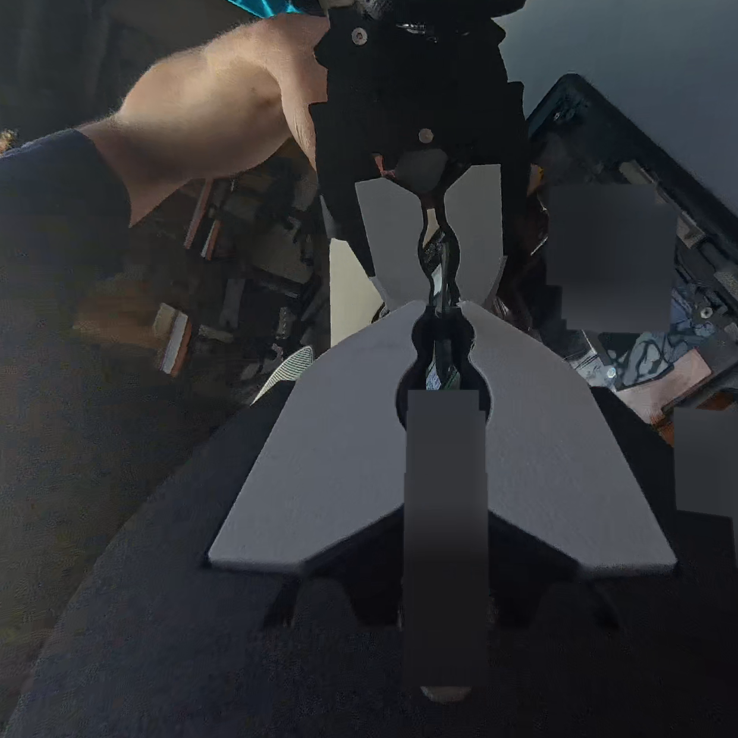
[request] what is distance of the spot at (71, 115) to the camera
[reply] 464.2 centimeters
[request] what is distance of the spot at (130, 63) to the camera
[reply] 454.1 centimeters
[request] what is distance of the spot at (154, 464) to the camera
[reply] 38.3 centimeters
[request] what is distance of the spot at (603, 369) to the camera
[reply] 16.9 centimeters
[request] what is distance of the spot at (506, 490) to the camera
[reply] 7.2 centimeters
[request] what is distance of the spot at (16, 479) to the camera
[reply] 32.5 centimeters
